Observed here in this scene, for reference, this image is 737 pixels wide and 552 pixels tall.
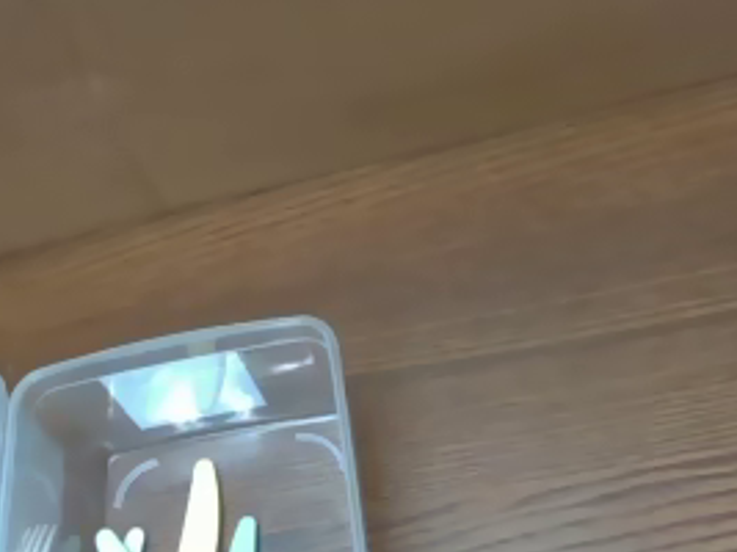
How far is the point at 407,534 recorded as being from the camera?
19.44 inches

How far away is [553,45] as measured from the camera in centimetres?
58.0

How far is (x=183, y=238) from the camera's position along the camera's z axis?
64.4 centimetres

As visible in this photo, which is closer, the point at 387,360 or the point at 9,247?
the point at 387,360

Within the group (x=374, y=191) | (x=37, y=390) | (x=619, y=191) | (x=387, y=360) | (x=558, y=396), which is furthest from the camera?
(x=374, y=191)

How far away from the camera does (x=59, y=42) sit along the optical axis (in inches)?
20.55

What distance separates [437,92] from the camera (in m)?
0.598

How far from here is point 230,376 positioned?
0.500 metres

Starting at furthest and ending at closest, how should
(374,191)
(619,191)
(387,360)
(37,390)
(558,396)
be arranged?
(374,191)
(619,191)
(387,360)
(558,396)
(37,390)

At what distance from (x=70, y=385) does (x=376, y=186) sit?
0.844 ft

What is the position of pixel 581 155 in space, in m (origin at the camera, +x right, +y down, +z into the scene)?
(0.139, -0.078, 0.615)

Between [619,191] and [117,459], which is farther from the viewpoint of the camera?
[619,191]

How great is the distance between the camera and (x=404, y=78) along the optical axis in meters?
0.585

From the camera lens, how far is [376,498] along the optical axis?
50.8 cm

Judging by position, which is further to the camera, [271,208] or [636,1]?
[271,208]

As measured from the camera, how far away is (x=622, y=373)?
0.523m

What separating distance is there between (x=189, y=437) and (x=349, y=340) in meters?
0.118

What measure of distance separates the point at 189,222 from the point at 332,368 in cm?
24.9

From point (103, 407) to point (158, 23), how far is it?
225 millimetres

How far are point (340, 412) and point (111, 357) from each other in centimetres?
13.7

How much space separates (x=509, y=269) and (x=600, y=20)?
0.519ft

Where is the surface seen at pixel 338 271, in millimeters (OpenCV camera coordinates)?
(-22, -2, 602)

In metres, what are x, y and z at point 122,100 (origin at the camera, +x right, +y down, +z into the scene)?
(-0.156, -0.110, 0.565)
